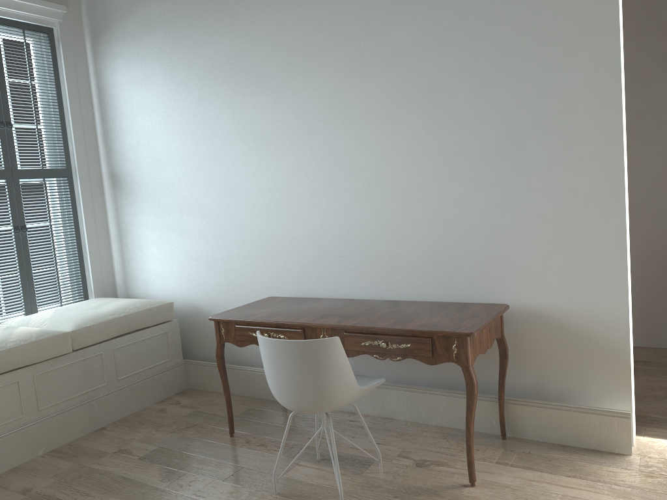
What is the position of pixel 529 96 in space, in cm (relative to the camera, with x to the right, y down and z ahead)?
(90, -71, 265)

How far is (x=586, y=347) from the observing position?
266cm

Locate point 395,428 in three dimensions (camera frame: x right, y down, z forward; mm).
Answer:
(322, 936, 3024)

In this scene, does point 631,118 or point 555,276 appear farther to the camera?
point 631,118

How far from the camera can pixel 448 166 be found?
2.89m

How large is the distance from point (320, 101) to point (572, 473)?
2.22 meters

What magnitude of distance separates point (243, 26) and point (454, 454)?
264 centimetres

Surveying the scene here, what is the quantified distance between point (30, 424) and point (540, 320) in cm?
266

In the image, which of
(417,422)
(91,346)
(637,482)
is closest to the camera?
(637,482)

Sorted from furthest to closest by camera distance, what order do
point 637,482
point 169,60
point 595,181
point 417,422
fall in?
point 169,60 → point 417,422 → point 595,181 → point 637,482

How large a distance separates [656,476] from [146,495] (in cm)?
215

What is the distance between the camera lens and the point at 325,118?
3.23 m

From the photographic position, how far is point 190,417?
3425mm

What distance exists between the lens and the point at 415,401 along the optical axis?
121 inches

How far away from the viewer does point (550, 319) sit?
273 cm

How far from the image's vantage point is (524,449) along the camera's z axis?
2.68 metres

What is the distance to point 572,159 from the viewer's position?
2586 mm

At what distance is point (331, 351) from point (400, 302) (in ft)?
2.77

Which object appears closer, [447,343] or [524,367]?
[447,343]

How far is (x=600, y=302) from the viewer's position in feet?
8.55

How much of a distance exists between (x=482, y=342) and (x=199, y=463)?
4.86 feet

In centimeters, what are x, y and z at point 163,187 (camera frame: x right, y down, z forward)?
(-117, -43, 397)
